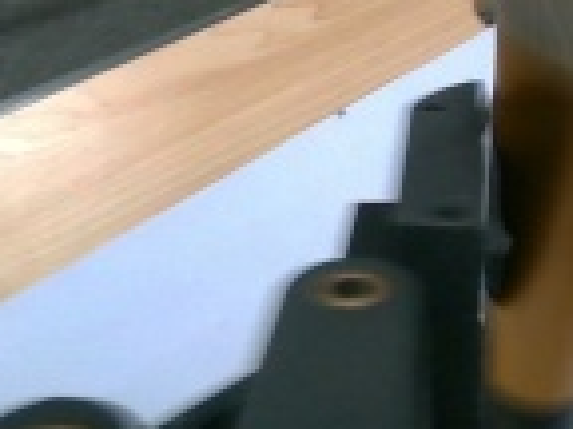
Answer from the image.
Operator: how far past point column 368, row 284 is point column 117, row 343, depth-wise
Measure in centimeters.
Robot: Point column 117, row 343 sits 22.2 cm further back.
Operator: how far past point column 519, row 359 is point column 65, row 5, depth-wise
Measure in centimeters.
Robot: Point column 65, row 5 sits 144.8 cm further back.
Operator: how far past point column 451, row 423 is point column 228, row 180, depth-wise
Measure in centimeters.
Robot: Point column 228, row 180 sits 26.4 cm further back.
